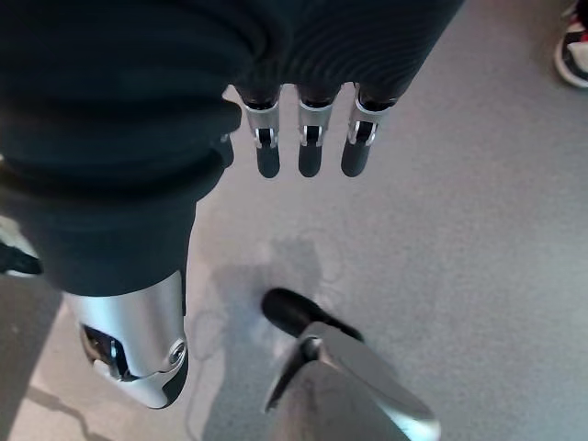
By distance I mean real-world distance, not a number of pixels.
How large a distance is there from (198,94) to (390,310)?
54.2 centimetres

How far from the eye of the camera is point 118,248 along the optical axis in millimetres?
75

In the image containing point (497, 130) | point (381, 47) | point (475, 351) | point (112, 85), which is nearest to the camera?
point (112, 85)

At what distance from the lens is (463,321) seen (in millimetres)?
521

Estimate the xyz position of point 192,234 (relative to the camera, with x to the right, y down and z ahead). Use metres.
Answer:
(-0.177, 0.000, 0.584)

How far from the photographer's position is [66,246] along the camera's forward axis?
0.069 metres

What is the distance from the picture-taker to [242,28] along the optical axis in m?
0.061

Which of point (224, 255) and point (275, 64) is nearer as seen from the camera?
point (275, 64)

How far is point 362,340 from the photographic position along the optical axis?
519mm

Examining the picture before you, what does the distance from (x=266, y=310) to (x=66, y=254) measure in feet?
1.573

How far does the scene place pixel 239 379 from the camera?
525mm

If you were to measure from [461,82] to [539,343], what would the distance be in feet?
1.760

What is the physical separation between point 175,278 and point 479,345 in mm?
591

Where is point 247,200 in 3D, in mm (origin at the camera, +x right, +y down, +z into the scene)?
(-67, -70, 593)

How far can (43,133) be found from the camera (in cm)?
5.5

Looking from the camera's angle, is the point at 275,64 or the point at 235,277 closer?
the point at 275,64

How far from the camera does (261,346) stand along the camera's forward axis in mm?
534

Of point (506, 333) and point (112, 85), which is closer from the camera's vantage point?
point (112, 85)

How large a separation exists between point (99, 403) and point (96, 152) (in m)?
0.642

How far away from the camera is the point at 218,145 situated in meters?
0.077

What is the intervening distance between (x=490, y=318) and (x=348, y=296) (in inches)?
9.86

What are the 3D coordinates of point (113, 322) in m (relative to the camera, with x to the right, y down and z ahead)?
(-0.055, 0.029, 0.095)

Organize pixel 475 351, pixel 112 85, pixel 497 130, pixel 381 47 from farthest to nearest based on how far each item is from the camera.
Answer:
pixel 497 130 > pixel 475 351 > pixel 381 47 > pixel 112 85
